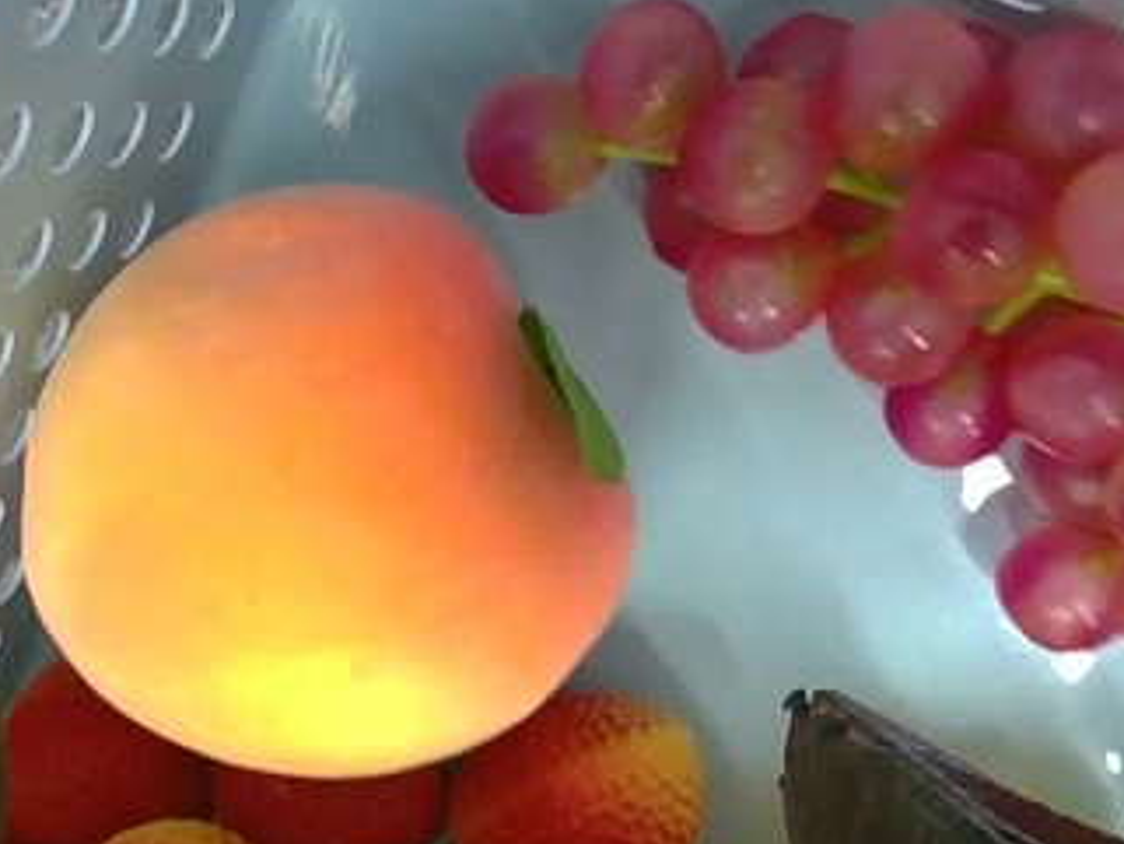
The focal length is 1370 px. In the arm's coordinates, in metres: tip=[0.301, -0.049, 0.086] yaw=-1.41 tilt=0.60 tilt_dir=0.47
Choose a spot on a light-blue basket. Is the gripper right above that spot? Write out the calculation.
Light-blue basket: pixel (92, 61)
Spot straight below the gripper: (394, 697)
Error right in the picture ~ -0.038 m
Error up in the picture ~ 0.068 m
Picture right, in the arm's axes = (cos(yaw), sin(yaw)) = (cos(-1.41), sin(-1.41)) = (0.160, -0.987)
Picture up, in the arm's axes = (-sin(yaw), cos(yaw)) = (0.987, 0.160)
Move = error right * picture right + error up * picture up = -0.038 * (0.160, -0.987) + 0.068 * (0.987, 0.160) = (0.061, 0.048) m
New position = tip + move = (0.301, -0.049) + (0.061, 0.048) = (0.362, -0.001) m
Distance to move = sqrt(0.061**2 + 0.048**2) = 0.078 m
Lined up (within 0.02 m)? 0.078 >= 0.02, so no
